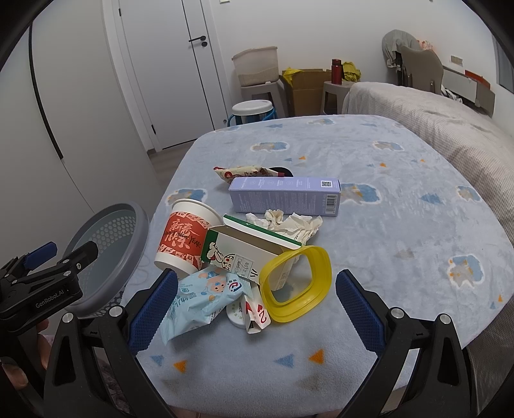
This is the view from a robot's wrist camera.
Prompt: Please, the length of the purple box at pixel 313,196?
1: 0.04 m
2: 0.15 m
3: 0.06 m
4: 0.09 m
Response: 2

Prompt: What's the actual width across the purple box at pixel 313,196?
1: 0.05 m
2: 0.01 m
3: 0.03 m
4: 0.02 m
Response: 1

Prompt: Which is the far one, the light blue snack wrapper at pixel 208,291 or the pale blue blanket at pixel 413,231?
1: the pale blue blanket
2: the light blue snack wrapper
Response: 1

